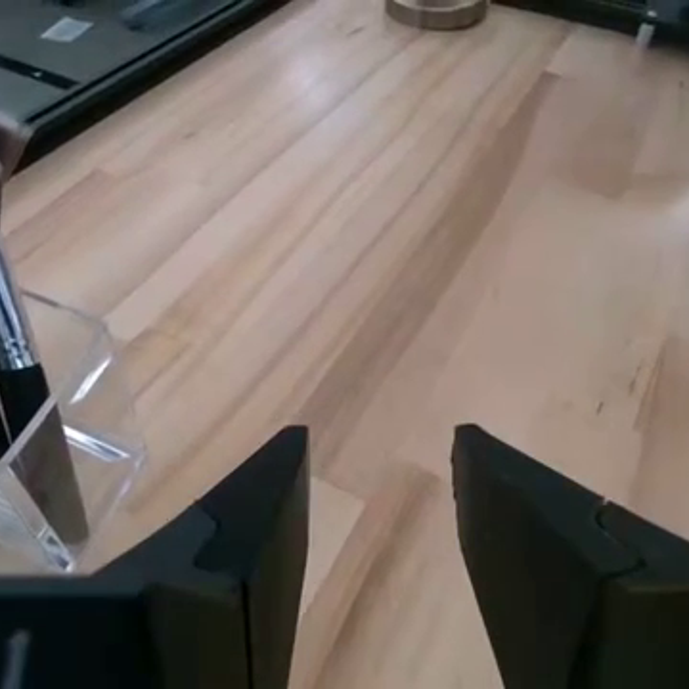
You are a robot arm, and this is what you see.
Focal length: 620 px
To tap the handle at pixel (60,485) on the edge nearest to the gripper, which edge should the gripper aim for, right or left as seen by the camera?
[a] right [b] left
a
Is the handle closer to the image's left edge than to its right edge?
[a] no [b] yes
b
